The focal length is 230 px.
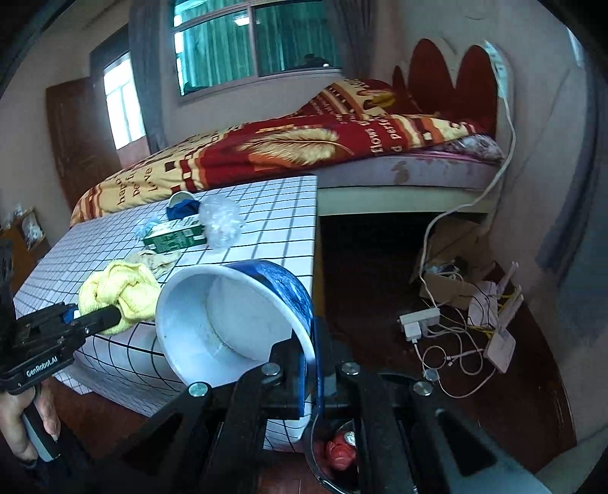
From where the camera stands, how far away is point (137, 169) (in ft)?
2.241

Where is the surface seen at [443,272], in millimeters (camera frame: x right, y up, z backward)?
(521, -37, -778)

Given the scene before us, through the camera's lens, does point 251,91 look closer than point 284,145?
No

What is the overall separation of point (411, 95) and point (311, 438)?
5.509 feet

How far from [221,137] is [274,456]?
124.2 cm

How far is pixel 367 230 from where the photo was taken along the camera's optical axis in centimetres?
111.9

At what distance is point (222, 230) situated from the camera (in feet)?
1.069

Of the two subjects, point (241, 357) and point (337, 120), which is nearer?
point (241, 357)

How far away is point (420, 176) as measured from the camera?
650mm

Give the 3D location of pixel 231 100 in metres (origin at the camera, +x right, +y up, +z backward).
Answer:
(-0.684, 1.473, -1.676)

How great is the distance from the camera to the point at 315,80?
1.581 metres

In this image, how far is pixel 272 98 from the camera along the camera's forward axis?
1677mm

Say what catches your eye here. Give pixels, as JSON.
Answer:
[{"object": "black bin", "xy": [334, 456]}]

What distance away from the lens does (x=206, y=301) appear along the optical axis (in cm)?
13.0

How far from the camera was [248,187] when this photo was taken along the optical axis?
0.573 metres

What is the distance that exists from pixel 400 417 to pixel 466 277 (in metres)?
0.890

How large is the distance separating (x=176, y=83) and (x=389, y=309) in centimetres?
257.9

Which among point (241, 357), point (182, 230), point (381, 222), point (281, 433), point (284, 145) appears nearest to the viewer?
point (241, 357)
